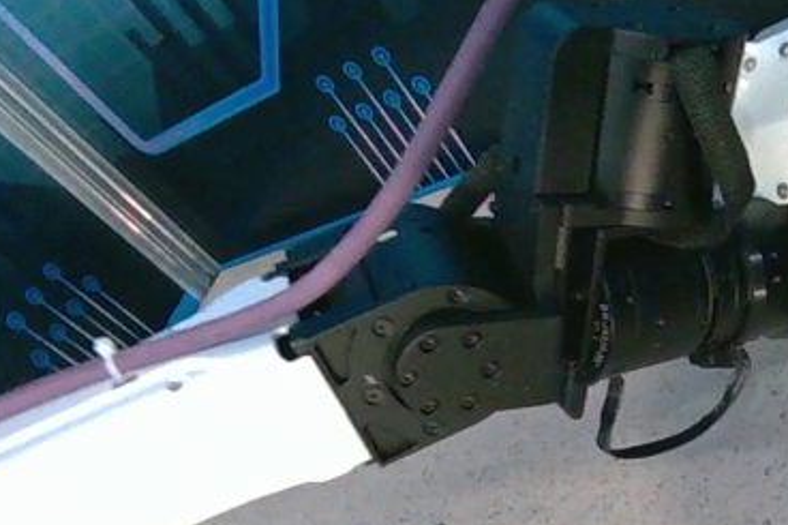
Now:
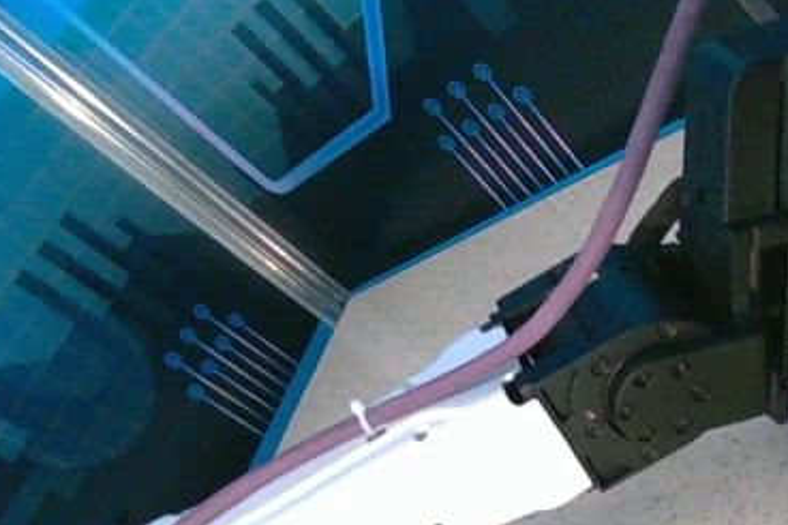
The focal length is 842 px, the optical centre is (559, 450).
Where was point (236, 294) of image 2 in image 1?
[93, 256]
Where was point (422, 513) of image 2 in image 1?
moved
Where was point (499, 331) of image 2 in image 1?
moved
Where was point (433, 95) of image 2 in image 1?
[327, 72]
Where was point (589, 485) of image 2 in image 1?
moved
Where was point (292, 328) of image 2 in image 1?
[154, 298]
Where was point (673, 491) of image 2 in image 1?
[550, 504]
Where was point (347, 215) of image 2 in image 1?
[224, 185]
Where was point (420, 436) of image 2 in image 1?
moved
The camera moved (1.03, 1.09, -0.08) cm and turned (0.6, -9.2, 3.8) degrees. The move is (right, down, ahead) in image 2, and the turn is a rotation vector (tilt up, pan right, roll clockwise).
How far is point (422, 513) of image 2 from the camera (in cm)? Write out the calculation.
In image 1: it moved, so can't triangulate
Depth ~ 30.5 cm
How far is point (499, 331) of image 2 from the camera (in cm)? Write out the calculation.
In image 1: it moved, so can't triangulate
Depth ~ 31.8 cm
